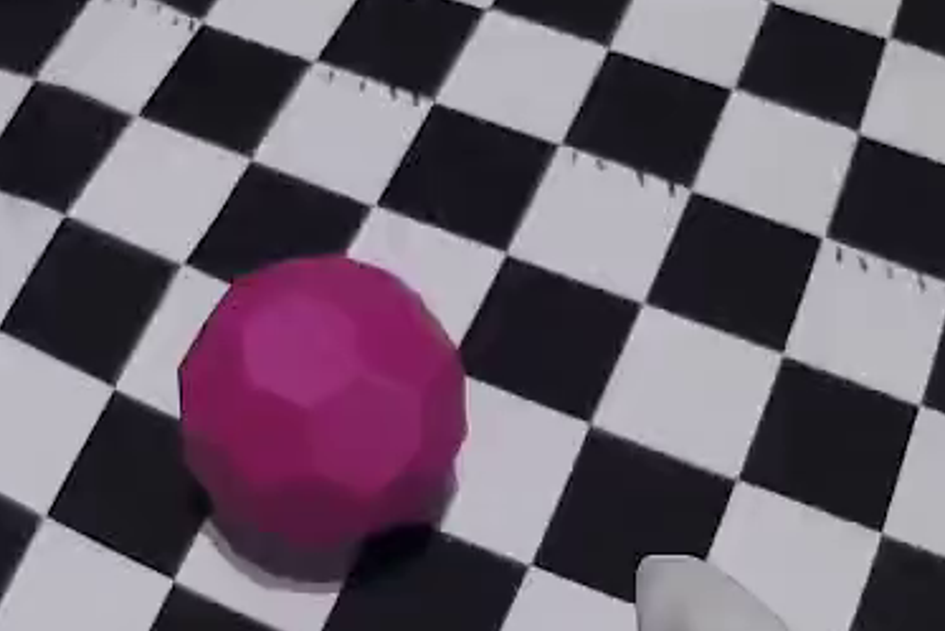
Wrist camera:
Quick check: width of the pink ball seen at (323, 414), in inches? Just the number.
1.3
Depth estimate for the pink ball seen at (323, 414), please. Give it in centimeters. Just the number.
14.7
